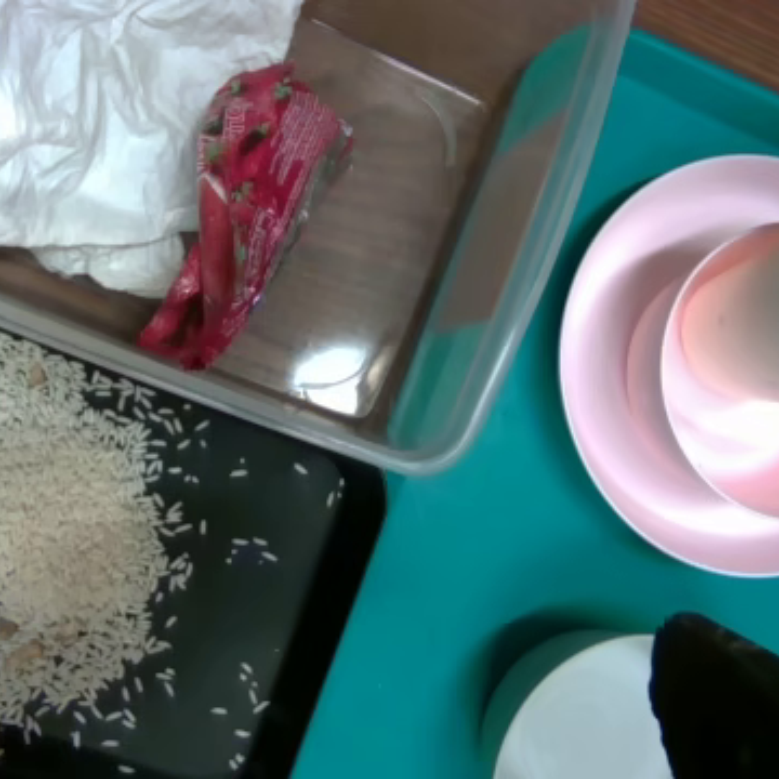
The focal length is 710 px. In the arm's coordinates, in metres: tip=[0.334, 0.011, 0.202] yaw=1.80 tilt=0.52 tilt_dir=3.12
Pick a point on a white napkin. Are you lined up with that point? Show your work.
White napkin: at (61, 87)
Where the gripper would land: (249, 492)
Offset right in the picture: about -0.073 m
Offset up in the picture: about 0.155 m
Picture right, in the arm's axes = (cos(yaw), sin(yaw)) = (cos(1.80), sin(1.80)) = (-0.227, 0.974)
Picture up, in the arm's axes = (-sin(yaw), cos(yaw)) = (-0.974, -0.227)
Move = offset right * picture right + offset up * picture up = -0.073 * (-0.227, 0.974) + 0.155 * (-0.974, -0.227) = (-0.134, -0.106) m
Target = tip + move = (0.334, 0.011) + (-0.134, -0.106) = (0.200, -0.095) m
Length of the move = sqrt((-0.134)^2 + (-0.106)^2) = 0.171 m
Lined up (within 0.02 m)? 0.171 >= 0.02, so no
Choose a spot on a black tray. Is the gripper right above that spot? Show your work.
Black tray: at (262, 613)
Where the gripper would land: (249, 492)
Offset right in the picture: about 0.006 m
Offset up in the picture: about -0.052 m
Picture right, in the arm's axes = (cos(yaw), sin(yaw)) = (cos(1.80), sin(1.80)) = (-0.227, 0.974)
Picture up, in the arm's axes = (-sin(yaw), cos(yaw)) = (-0.974, -0.227)
Move = offset right * picture right + offset up * picture up = 0.006 * (-0.227, 0.974) + (-0.052) * (-0.974, -0.227) = (0.049, 0.018) m
Target = tip + move = (0.334, 0.011) + (0.049, 0.018) = (0.383, 0.029) m
Length of the move = sqrt(0.049^2 + 0.018^2) = 0.052 m
Lined up (within 0.02 m)? 0.052 >= 0.02, so no
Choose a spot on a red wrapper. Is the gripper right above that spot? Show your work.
Red wrapper: at (278, 139)
Where the gripper would land: (249, 492)
Offset right in the picture: about 0.007 m
Offset up in the picture: about 0.135 m
Picture right, in the arm's axes = (cos(yaw), sin(yaw)) = (cos(1.80), sin(1.80)) = (-0.227, 0.974)
Picture up, in the arm's axes = (-sin(yaw), cos(yaw)) = (-0.974, -0.227)
Move = offset right * picture right + offset up * picture up = 0.007 * (-0.227, 0.974) + 0.135 * (-0.974, -0.227) = (-0.133, -0.024) m
Target = tip + move = (0.334, 0.011) + (-0.133, -0.024) = (0.201, -0.013) m
Length of the move = sqrt((-0.133)^2 + (-0.024)^2) = 0.135 m
Lined up (within 0.02 m)? 0.135 >= 0.02, so no
